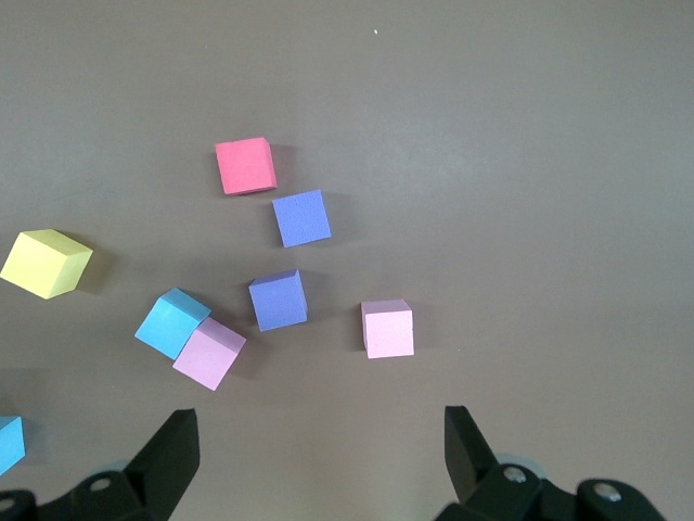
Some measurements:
Operator: If someone behind the camera can't find the red block @ (x=244, y=160), should I say check to the left or right of the pink cube @ (x=386, y=319)?
Robot: left
Operator: If something is placed just left of the pink cube @ (x=386, y=319) in the picture, is it on the side of the pink cube @ (x=386, y=319) that faces the red block @ (x=244, y=160)?
Robot: yes
